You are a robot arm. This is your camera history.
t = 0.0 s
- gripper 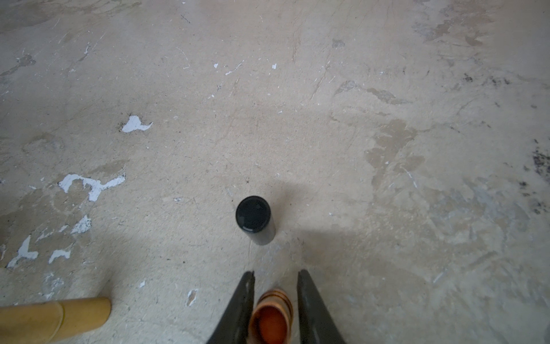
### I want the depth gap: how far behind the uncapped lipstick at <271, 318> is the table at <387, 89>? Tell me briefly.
Estimated 4.7 inches.

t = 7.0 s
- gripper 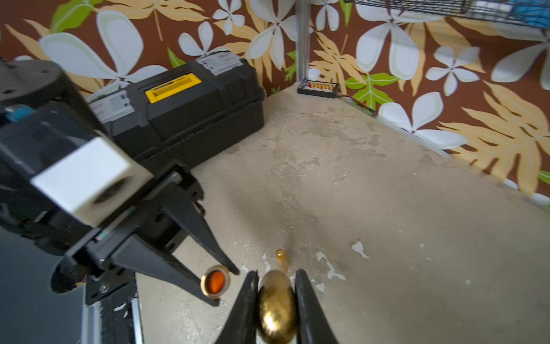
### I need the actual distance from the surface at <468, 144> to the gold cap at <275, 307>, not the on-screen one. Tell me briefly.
approx 24.1 inches

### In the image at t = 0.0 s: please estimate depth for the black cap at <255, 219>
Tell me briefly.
4.2 inches, roughly.

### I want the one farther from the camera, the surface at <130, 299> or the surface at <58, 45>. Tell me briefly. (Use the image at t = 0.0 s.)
Looks like the surface at <58, 45>.

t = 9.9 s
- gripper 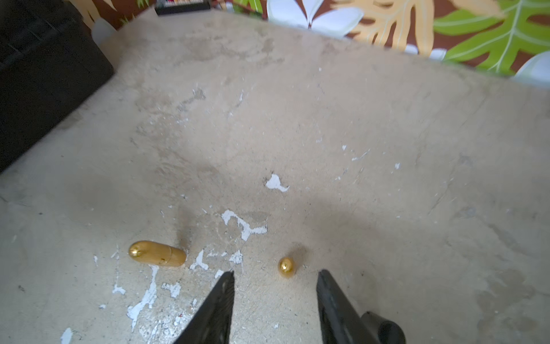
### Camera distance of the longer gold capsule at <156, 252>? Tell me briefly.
I'd estimate 7.2 inches.

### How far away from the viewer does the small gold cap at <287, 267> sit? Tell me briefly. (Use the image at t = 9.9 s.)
Roughly 7.2 inches from the viewpoint.

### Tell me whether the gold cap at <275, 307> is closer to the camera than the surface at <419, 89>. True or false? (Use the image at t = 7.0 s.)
true

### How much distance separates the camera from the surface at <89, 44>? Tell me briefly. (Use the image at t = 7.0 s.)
About 17.2 inches.

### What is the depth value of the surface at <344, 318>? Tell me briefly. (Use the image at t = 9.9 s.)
2.6 inches.

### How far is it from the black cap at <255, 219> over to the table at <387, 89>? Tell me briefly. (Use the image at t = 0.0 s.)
Looks like 7.6 inches.

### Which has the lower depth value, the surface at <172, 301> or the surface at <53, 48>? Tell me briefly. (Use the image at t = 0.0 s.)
That's the surface at <172, 301>.

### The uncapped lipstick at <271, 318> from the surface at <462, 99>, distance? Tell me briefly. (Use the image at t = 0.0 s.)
About 9.9 inches apart.

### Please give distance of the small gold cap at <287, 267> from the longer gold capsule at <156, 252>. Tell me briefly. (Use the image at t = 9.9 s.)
The distance is about 4.9 inches.

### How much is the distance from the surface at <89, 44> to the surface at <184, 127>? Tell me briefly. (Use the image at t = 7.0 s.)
Around 10.6 inches, point to point.

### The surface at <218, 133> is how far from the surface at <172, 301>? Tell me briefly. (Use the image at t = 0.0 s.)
Just about 5.2 inches.

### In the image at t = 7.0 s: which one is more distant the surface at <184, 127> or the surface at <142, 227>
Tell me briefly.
The surface at <184, 127> is deeper.

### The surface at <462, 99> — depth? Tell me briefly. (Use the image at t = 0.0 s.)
Roughly 7.5 inches.

